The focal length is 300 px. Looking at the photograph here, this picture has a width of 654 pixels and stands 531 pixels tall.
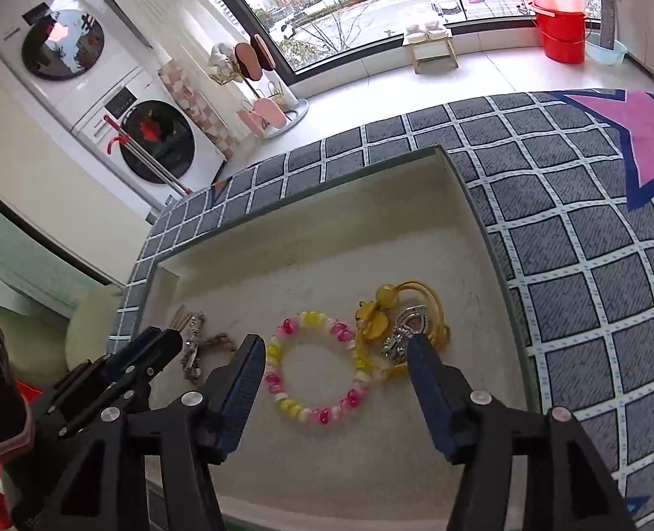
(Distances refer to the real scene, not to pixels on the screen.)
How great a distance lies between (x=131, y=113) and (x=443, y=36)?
163.0 centimetres

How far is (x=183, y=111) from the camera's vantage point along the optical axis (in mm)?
1428

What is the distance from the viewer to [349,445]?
0.134m

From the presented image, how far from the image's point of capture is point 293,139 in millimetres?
1486

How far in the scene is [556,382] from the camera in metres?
0.102

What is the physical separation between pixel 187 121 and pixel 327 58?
95.1cm

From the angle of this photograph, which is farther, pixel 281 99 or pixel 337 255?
pixel 281 99

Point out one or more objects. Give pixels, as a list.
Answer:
- yellow hair tie (391, 308)
- silver heart pendant (405, 330)

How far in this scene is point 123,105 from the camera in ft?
3.464

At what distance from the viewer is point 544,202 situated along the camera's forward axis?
0.481 ft

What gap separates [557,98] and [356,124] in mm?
1241

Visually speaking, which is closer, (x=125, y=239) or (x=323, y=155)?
(x=323, y=155)

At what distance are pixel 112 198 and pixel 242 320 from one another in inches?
38.69

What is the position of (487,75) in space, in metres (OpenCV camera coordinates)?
(0.783, -0.942, 1.072)

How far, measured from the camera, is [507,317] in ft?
0.362

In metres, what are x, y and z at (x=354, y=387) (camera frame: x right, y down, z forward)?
(0.014, 0.063, 0.143)

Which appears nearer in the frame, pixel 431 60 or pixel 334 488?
pixel 334 488

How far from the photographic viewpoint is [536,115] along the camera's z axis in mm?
180
